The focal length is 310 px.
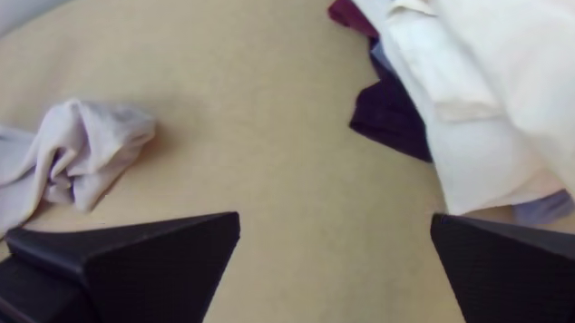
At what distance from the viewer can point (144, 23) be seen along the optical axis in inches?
14.76

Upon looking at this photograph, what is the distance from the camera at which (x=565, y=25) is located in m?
0.12

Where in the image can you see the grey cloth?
(83, 142)

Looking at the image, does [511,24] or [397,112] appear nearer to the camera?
[511,24]

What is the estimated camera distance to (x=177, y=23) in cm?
36.2

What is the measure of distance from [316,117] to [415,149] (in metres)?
0.10

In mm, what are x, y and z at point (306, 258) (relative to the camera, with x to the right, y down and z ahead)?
(14, 79, 247)

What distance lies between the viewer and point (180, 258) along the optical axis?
7.6cm

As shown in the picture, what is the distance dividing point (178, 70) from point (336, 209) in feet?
0.76

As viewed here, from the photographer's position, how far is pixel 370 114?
0.27 metres

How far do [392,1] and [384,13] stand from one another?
1.1cm

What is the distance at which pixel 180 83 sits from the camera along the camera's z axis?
32.6 centimetres

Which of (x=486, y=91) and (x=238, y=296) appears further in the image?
(x=238, y=296)

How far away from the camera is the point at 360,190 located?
258mm

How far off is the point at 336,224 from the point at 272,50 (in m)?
0.19

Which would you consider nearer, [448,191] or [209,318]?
[448,191]

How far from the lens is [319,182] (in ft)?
0.87

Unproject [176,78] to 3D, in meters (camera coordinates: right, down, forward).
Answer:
(-0.128, -0.091, 0.329)
